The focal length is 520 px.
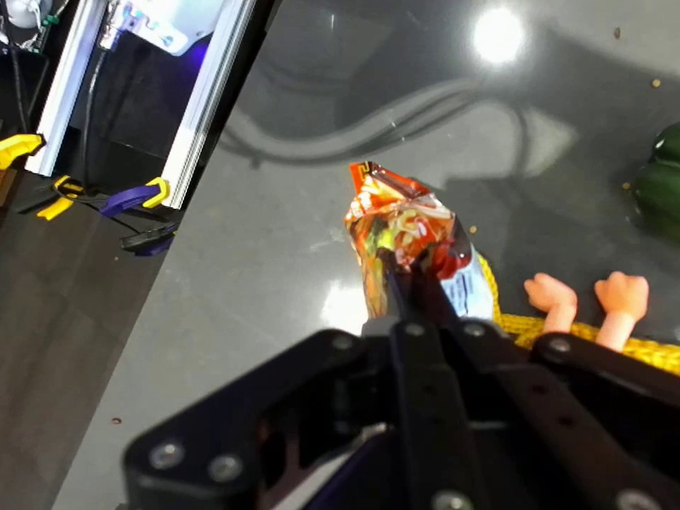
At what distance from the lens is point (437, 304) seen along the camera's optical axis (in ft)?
0.472

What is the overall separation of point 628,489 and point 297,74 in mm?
492

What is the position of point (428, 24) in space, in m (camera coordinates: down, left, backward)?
(-0.205, -0.078, -0.464)

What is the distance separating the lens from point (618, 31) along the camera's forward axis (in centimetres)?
40.6

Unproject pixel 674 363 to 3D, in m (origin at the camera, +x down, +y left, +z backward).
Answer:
(0.071, -0.218, -0.346)

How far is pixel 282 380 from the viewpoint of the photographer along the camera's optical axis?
10.5 centimetres

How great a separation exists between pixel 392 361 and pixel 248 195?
0.426 meters

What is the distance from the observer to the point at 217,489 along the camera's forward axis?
3.31 inches

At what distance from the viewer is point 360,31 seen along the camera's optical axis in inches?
19.24

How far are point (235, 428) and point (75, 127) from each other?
0.827m

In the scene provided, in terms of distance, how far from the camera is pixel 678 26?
1.283 ft

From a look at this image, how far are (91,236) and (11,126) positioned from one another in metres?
1.193

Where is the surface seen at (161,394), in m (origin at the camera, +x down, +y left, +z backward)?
(0.146, 0.187, -0.537)

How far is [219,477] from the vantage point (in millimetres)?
84

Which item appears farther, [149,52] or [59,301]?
[59,301]

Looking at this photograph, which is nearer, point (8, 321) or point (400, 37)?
point (400, 37)

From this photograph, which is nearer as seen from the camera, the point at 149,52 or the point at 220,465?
the point at 220,465

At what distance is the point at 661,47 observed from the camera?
15.49 inches

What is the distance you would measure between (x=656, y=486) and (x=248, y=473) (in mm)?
60

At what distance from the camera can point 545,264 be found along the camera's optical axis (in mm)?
407

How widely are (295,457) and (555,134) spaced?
383mm

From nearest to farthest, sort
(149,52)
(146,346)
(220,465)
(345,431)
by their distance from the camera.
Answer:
1. (220,465)
2. (345,431)
3. (146,346)
4. (149,52)

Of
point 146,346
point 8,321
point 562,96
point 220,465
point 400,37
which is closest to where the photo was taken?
point 220,465
